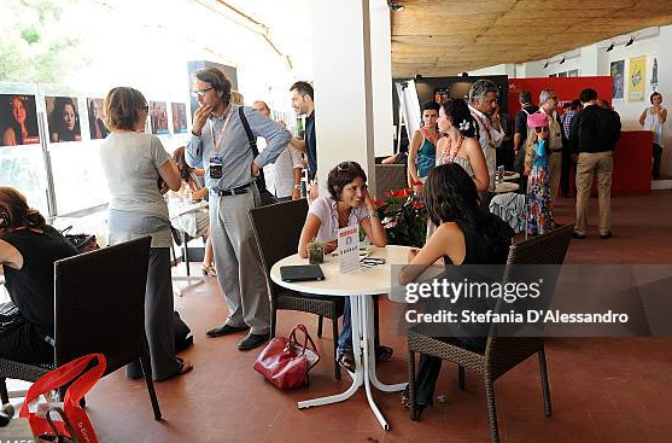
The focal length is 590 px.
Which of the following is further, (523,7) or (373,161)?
(523,7)

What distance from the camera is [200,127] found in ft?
11.4

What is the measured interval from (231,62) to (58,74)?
3101 mm

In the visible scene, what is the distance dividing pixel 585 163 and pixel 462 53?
27.9 ft

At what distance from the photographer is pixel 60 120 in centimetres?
384

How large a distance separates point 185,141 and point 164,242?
114 inches

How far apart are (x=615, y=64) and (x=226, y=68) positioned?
10.6 meters

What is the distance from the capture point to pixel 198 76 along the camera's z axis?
3.38 metres

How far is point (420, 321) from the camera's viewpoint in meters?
2.58

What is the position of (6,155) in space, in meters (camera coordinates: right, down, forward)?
(-1.92, -0.39, 3.40)

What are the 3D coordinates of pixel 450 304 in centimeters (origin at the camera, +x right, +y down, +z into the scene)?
(47, 34, 244)

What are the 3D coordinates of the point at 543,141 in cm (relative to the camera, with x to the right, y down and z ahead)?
(206, -79, 591)

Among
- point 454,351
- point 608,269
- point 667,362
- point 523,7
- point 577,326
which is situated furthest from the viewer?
point 523,7

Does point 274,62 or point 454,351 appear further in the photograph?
point 274,62

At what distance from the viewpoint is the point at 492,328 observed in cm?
224

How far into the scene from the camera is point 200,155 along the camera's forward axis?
11.7 feet

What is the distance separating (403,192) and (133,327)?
5.66 ft

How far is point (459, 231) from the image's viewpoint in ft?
7.69

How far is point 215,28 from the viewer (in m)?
7.37

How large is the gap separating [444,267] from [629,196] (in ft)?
25.5

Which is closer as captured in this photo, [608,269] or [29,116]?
[29,116]

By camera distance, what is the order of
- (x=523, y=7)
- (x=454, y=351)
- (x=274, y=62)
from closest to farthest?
(x=454, y=351), (x=523, y=7), (x=274, y=62)

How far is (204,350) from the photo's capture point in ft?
11.7
